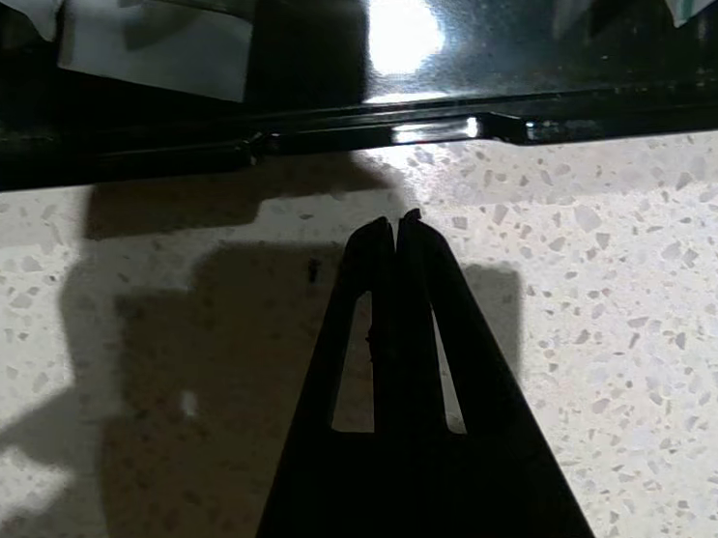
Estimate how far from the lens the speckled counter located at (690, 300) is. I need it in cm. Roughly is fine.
Approx. 17 cm.
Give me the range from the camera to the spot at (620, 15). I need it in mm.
Approx. 147 mm.
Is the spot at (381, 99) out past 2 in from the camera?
Yes.
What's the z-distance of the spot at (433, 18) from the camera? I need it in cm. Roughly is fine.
Approx. 15 cm.
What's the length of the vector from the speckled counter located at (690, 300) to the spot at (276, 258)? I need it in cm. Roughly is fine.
Approx. 11 cm.
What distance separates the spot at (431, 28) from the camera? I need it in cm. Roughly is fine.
Approx. 15 cm.
